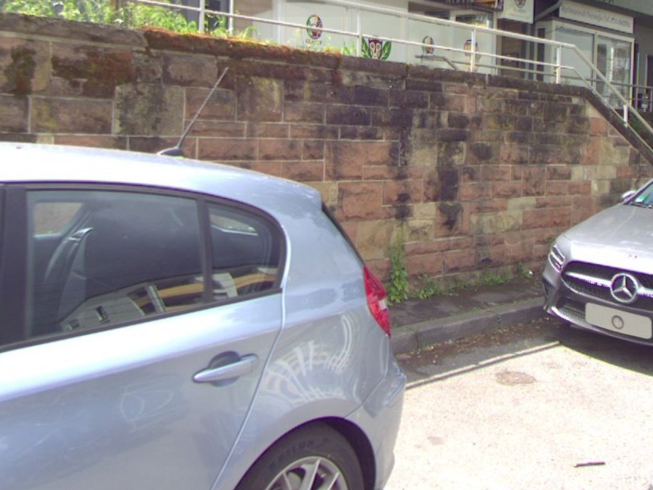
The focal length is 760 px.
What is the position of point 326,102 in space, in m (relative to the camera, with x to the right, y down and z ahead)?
(0.00, -1.03, 5.70)

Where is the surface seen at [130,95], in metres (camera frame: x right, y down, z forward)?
(-1.20, -0.88, 4.54)

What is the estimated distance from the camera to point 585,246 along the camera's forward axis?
5596mm

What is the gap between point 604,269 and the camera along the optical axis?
5674 millimetres

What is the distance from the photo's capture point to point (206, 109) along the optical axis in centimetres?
492

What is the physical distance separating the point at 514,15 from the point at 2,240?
1426 centimetres

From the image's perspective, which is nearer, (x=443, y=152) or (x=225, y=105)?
(x=225, y=105)

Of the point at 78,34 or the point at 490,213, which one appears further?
the point at 490,213

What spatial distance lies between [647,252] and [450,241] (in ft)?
6.25

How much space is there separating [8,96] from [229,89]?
1516 millimetres

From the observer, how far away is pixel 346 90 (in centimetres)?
580

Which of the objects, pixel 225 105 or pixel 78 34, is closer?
pixel 78 34

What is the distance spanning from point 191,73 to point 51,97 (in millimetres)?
944

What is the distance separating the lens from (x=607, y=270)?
5.73 m

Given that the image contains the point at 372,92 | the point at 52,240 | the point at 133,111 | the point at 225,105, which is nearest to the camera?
the point at 52,240

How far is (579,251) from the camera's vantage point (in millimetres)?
5665

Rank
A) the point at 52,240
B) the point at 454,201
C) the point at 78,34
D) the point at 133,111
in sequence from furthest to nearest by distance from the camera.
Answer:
the point at 454,201 → the point at 133,111 → the point at 78,34 → the point at 52,240

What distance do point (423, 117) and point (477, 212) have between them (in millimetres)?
1137

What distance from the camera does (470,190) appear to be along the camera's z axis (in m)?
7.02

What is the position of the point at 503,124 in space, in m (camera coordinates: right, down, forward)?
(1.67, -1.11, 7.31)

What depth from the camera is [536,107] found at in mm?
7621

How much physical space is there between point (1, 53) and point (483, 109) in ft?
14.5

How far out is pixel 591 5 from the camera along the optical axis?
1804cm
